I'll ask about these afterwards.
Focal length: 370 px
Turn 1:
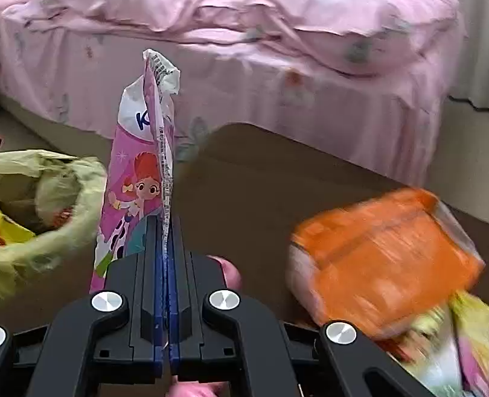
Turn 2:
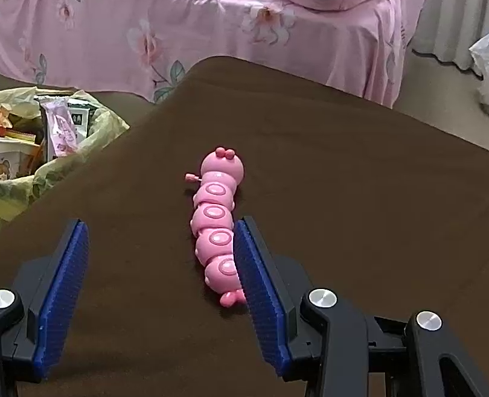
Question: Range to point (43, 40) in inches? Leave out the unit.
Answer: 37.4

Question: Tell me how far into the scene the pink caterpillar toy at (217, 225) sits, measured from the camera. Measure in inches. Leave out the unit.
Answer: 11.3

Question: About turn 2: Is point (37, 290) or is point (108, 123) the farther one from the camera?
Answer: point (108, 123)

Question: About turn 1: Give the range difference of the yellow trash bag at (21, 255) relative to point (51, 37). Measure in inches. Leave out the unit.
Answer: -24.7

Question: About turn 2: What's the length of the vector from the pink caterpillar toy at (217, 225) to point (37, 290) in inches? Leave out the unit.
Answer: 8.3

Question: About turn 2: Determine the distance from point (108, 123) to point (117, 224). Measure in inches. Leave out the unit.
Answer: 7.0

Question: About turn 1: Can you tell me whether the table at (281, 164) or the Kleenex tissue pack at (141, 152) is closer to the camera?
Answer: Kleenex tissue pack

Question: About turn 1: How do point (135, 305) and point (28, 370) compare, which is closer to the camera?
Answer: point (28, 370)

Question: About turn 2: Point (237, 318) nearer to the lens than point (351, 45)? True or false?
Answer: true

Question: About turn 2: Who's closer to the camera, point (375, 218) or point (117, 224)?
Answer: point (117, 224)

